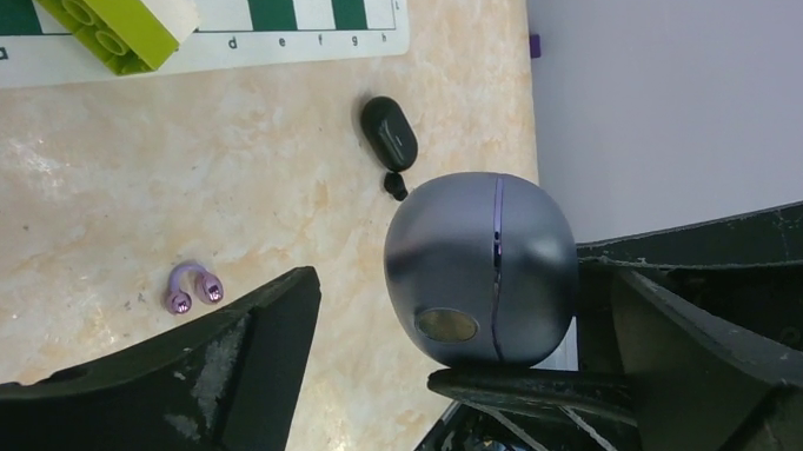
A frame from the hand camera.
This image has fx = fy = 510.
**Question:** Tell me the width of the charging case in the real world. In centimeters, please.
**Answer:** 4.5cm

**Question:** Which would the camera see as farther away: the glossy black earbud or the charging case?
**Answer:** the glossy black earbud

